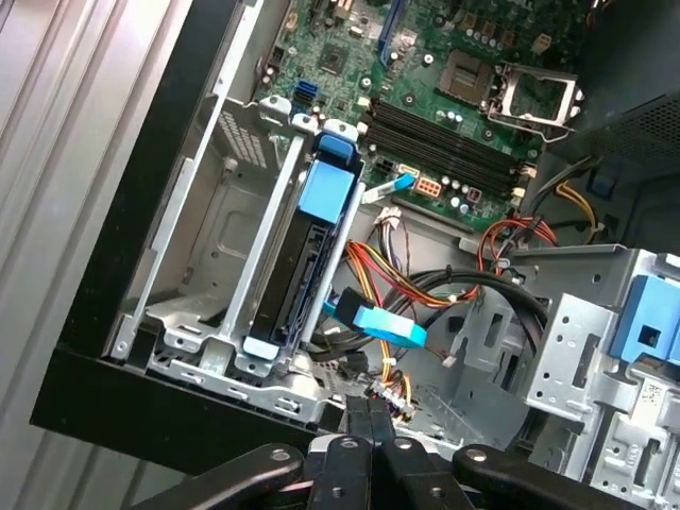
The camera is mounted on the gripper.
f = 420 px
What's the distance to the point at (487,238) from the camera position? Tell me briefly.
The camera is 14.6 in from the point at (487,238).
Depth ordering question: the point at (584,393) in front of the point at (411,490) relative to the camera? Reply YES or NO.
NO
Say the depth of the point at (403,282). Tell me briefly.
It's 11.6 in away.
